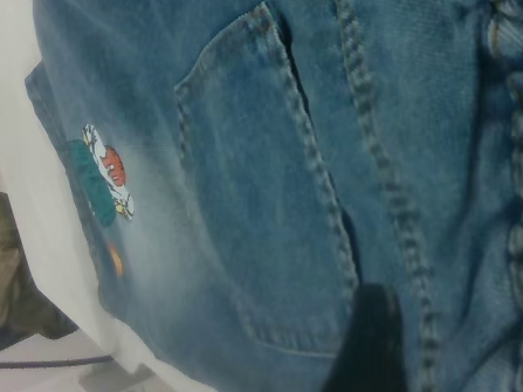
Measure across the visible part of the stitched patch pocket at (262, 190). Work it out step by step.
True size: about 12.1 cm
Endpoints: (213, 39), (316, 353)
Size in the image = sqrt((316 - 213)^2 + (353 - 39)^2) = 330 px
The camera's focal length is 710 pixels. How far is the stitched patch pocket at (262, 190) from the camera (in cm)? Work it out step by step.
Distance from the camera = focal length * true size / size in the image = 710 * 12.1 / 330 = 26.0 cm
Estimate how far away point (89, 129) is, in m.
0.411
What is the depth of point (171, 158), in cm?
32.9
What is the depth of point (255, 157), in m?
0.258
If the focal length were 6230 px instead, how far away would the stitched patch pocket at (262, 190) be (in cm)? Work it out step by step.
Distance from the camera = focal length * true size / size in the image = 6230 * 12.1 / 330 = 228.4 cm
